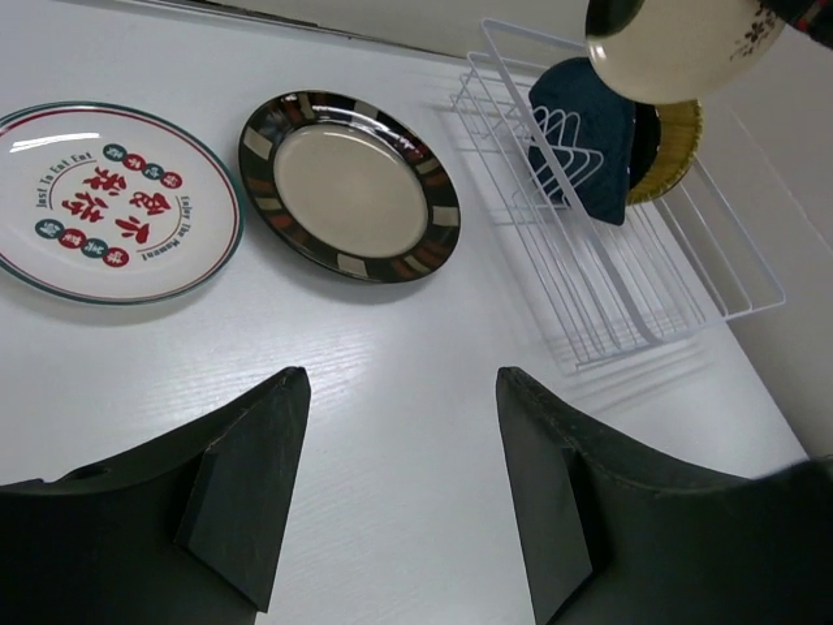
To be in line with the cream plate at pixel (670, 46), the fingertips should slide 19.9 cm right.
